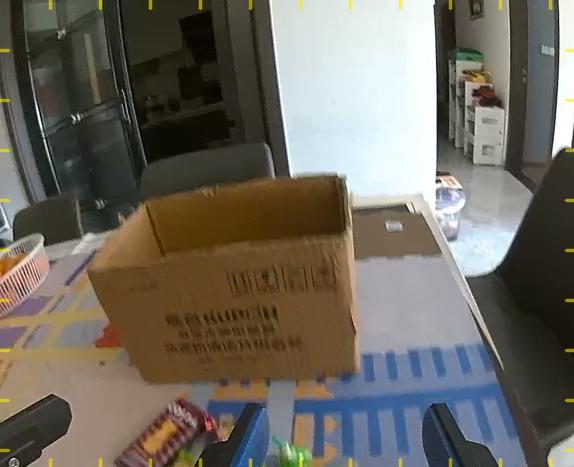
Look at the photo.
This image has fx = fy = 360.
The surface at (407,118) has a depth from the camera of 133.0 centimeters.
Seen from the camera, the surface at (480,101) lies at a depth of 305.6 centimeters.
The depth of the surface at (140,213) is 40.0 centimeters.
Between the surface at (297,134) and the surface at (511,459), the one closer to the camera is the surface at (511,459).
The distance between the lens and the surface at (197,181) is 88.2 centimeters.
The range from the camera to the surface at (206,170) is 87.9 centimeters.
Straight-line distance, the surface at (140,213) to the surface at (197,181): 49.6 centimeters.
